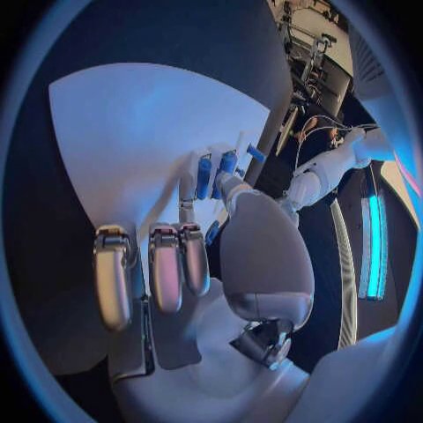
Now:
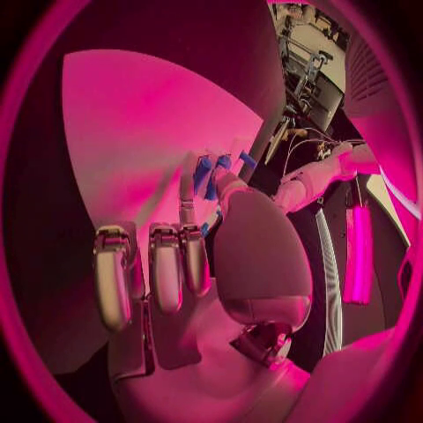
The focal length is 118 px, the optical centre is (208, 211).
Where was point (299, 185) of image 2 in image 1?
[312, 177]
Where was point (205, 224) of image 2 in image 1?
[215, 222]
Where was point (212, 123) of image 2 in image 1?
[214, 120]
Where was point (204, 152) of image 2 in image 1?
[206, 150]
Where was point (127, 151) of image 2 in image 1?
[125, 160]
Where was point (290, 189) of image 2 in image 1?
[303, 182]
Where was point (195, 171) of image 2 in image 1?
[197, 171]
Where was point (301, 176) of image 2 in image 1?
[315, 167]
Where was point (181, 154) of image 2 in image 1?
[182, 156]
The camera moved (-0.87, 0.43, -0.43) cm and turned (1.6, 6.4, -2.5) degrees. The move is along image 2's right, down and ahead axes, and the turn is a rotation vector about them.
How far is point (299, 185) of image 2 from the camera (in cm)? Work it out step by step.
Same point in image 1: (312, 177)
Lens distortion: too large to triangulate
Estimated depth ≈ 35.1 cm
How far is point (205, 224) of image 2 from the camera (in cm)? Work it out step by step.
Same point in image 1: (215, 222)
Lens distortion: small
Corrected for the turn = (215, 222) rotated by (-1.6, -6.4, 2.5) degrees = (201, 225)
Parallax in x = 201 - 205 = -4 px, too small to triangulate
Estimated depth ≈ 37.1 cm
